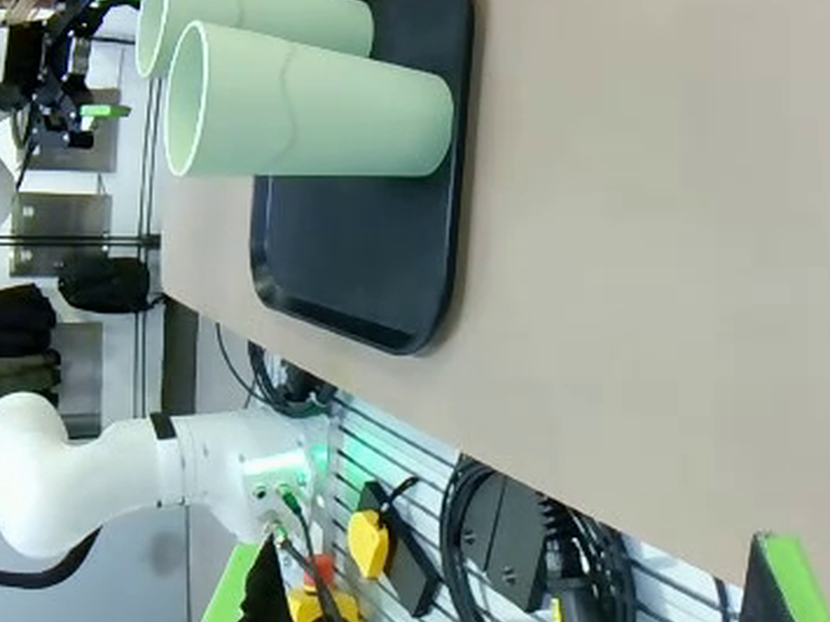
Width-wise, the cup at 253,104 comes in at 7.2 centimeters.
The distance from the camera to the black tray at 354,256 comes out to 61.4 centimeters.
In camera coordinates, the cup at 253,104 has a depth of 41.8 centimeters.
